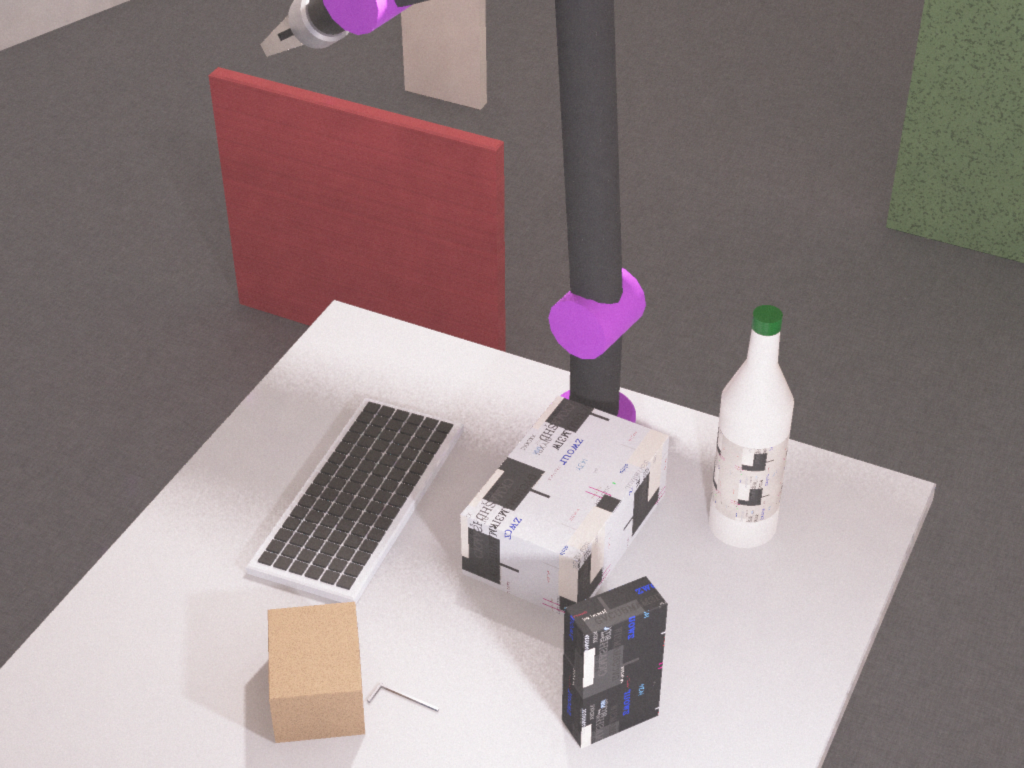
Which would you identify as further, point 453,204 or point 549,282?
point 549,282

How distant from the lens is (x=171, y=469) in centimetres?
328.8

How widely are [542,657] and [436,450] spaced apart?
321mm

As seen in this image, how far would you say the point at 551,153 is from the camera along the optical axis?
4117 mm

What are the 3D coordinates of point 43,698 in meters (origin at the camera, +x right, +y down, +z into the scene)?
(-0.477, 0.320, 1.743)

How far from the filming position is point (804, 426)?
3.38m

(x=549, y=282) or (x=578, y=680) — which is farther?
(x=549, y=282)

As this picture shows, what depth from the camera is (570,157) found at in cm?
177.8

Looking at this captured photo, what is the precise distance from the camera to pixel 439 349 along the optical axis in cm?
216.2

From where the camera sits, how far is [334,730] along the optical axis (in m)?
1.70

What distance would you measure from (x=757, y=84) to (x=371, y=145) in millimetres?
1469

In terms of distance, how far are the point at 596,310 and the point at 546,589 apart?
0.31 metres

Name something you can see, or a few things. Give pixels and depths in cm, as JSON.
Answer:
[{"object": "box", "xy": [613, 661], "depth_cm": 162.8}]

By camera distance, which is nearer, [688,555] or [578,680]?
[578,680]

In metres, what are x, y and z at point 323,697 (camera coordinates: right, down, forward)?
(-0.183, 0.304, 1.662)

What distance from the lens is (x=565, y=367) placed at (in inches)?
138.35

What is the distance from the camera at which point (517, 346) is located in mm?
3566

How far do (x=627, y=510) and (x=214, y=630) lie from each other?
1.505ft
